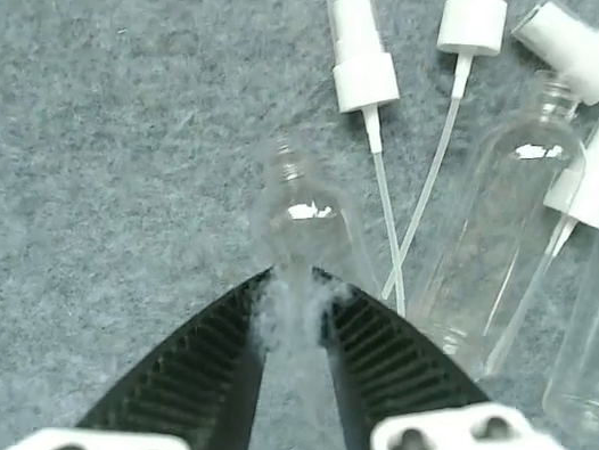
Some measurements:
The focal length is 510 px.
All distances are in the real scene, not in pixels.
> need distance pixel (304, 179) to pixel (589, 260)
0.13 m
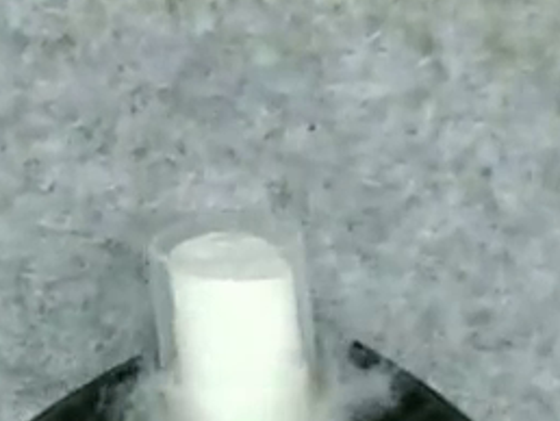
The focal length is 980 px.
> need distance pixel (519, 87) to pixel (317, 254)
0.03 m
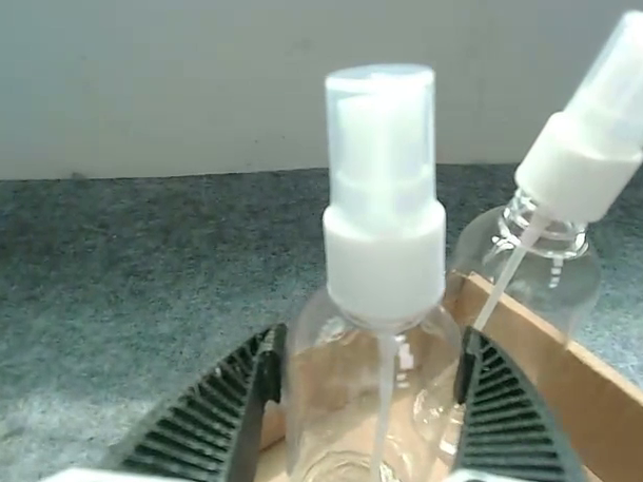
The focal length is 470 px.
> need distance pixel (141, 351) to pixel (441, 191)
0.21 m
